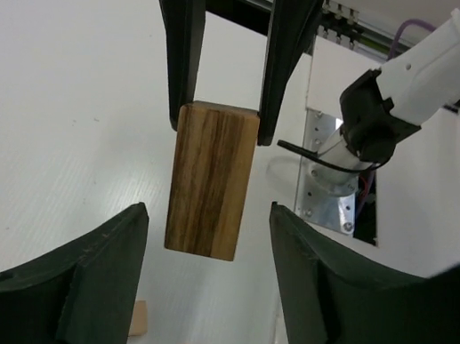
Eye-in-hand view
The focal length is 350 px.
[request] What's the range from the camera to the tan block seen at (139,326)? Answer in a sentence.
[reply] The distance from the camera to the tan block seen at (139,326) is 0.324 m.
[request] Where is the tan block seen at (139,326) left-right relative to the gripper fingers, and how far? Answer in a sentence.
[reply] The left/right displacement of the tan block seen at (139,326) relative to the tool tip is 0.071 m left.
